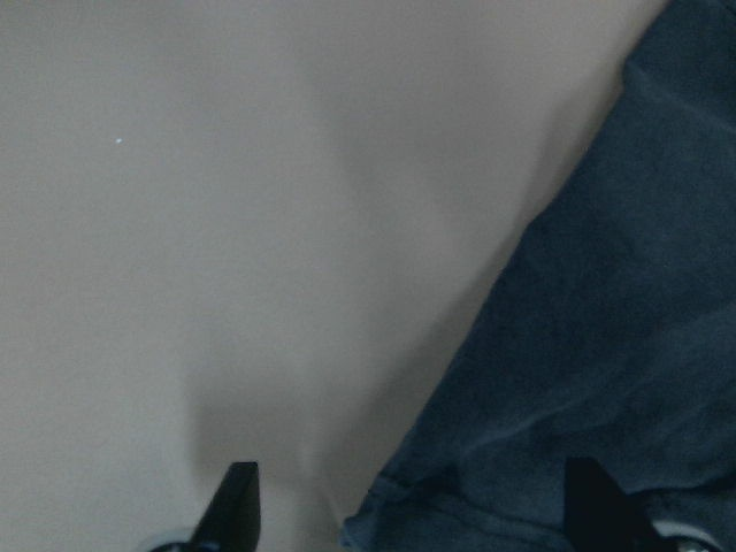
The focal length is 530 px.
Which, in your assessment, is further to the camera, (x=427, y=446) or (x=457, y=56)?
(x=457, y=56)

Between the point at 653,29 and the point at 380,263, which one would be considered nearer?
the point at 380,263

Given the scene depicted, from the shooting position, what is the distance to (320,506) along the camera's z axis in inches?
6.92

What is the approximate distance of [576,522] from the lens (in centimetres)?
13.1

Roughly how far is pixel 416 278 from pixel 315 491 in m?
0.080

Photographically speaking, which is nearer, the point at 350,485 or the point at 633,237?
the point at 350,485

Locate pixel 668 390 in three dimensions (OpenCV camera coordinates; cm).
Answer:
(10.9, 4.1, 19.4)

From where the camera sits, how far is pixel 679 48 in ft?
0.701

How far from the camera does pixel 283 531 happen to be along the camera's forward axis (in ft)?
0.567

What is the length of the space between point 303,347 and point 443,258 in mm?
59

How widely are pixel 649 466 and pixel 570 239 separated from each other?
0.279ft

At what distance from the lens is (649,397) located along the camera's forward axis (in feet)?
0.633

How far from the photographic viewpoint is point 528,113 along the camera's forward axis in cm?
20.5

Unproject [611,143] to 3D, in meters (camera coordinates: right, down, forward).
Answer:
(0.094, -0.052, 0.207)

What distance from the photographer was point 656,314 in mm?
196

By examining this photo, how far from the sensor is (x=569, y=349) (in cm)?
19.3

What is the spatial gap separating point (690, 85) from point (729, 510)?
159 millimetres

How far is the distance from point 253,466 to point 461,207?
114 millimetres

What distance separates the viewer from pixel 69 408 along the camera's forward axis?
170 millimetres

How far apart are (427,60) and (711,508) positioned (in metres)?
0.192

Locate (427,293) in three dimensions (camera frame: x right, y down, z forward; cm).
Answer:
(2.1, 0.6, 19.1)
